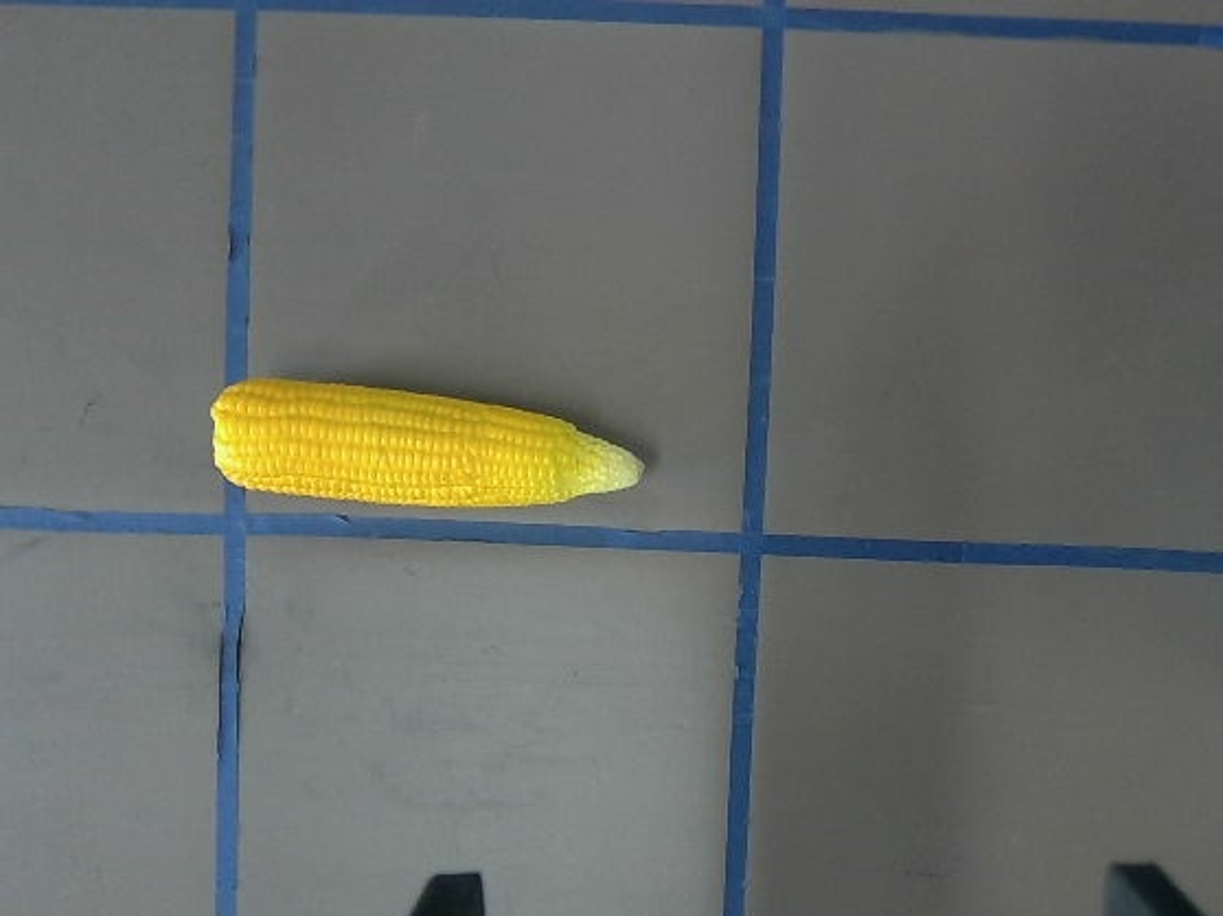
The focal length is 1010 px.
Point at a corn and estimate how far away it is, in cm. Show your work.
Location: (290, 437)
Edge pixels: (216, 429), (641, 472)
Apparent size = √((641 − 216)² + (472 − 429)²) = 427 px
True size ≈ 17.9 cm
Distance from the camera = focal length × true size ÷ apparent size = 1010 × 17.9 ÷ 427 = 42.3 cm
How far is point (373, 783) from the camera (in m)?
0.476
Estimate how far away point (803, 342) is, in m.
0.464
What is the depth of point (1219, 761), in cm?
47.1
